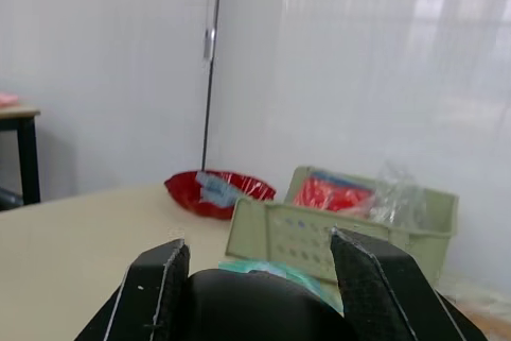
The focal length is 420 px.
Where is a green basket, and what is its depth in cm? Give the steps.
Pixel: (268, 232)
Endpoints: (236, 208), (446, 248)
Apparent size = √((446 − 236)² + (248 − 208)²) = 214 px
True size ≈ 28.3 cm
Depth = focal length × true size / apparent size = 420 × 28.3 / 214 = 55.5 cm
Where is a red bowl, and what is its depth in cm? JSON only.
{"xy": [181, 185], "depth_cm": 87.8}
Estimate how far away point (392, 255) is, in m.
0.074
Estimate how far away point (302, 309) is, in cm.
8.0
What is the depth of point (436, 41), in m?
0.707
